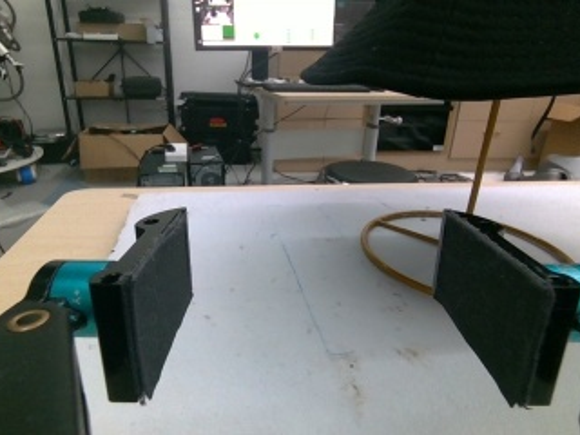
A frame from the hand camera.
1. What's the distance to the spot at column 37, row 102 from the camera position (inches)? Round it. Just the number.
108
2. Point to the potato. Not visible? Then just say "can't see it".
can't see it
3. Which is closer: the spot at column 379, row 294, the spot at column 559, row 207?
spot at column 379, row 294
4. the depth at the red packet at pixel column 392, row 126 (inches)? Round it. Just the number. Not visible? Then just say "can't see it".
can't see it
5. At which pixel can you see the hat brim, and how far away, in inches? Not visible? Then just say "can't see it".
column 506, row 46, 7in
